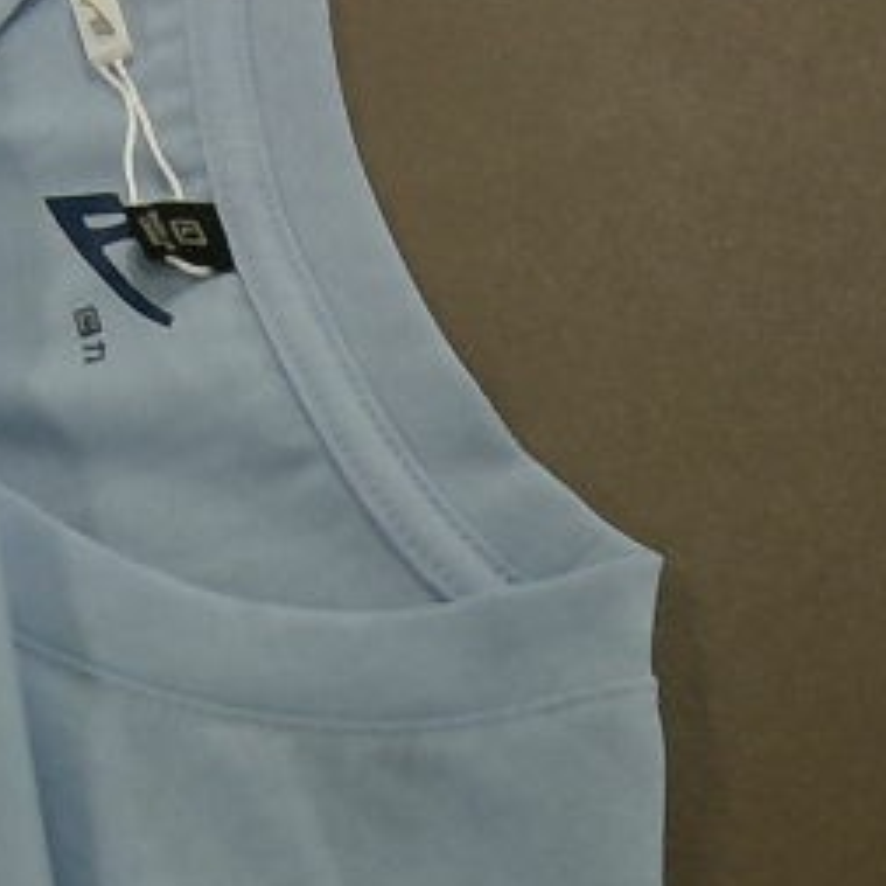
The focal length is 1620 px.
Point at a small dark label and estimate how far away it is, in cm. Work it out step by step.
Pixel: (173, 225)
Endpoints: (135, 224), (225, 239)
Span in pixels = √((225 - 135)² + (239 - 224)²) = 91 px
True span ≈ 1.6 cm
Depth = focal length × true span / span in pixels = 1620 × 1.6 / 91 = 28.5 cm
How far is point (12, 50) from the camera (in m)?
0.288
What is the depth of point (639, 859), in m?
0.214
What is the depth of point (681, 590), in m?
0.229
